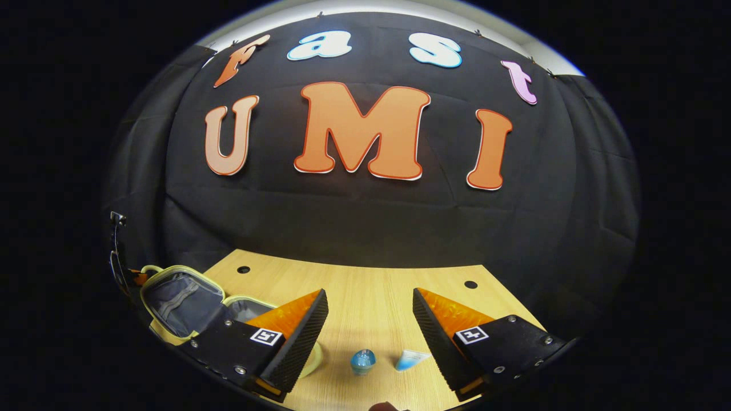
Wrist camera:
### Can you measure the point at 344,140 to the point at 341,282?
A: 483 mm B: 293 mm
A

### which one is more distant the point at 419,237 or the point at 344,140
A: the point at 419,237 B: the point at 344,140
A

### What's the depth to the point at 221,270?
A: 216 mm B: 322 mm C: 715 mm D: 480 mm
D

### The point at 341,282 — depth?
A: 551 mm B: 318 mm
A

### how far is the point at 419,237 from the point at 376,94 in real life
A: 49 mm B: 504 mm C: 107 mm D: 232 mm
B

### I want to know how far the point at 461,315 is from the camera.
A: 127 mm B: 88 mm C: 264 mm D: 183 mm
B

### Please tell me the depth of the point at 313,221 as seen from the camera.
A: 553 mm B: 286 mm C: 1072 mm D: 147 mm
A

